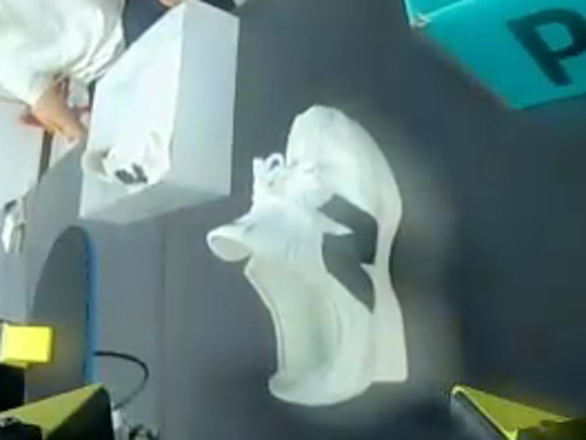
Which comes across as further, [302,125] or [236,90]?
[236,90]

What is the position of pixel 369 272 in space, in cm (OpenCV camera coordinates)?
(6.7, 4.6, 40.8)

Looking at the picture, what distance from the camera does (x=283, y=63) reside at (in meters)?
0.60

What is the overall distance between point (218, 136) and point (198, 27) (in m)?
0.17

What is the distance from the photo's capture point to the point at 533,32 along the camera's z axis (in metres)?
0.24

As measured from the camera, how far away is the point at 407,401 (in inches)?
15.85

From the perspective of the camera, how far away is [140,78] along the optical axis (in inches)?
33.84

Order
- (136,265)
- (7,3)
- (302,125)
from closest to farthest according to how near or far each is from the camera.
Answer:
(302,125) → (136,265) → (7,3)

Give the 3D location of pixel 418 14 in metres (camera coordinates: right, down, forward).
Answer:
(0.076, -0.124, 0.258)

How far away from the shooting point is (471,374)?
1.181 ft

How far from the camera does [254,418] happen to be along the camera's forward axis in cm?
55.6

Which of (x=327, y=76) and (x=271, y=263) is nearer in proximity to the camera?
(x=271, y=263)

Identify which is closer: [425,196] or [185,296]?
[425,196]

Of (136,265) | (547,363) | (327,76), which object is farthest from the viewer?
(136,265)

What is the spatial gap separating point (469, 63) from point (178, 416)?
2.155ft

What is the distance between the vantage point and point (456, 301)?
1.251ft

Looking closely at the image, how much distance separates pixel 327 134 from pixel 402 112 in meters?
0.08

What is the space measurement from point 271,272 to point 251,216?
5.4 centimetres

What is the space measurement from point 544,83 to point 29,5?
144.3 centimetres

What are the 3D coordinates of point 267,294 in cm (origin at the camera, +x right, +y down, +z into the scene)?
(-2.3, 6.6, 41.5)

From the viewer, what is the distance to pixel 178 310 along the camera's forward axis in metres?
0.72

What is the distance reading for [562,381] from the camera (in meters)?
0.30

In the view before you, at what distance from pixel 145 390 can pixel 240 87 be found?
553 mm
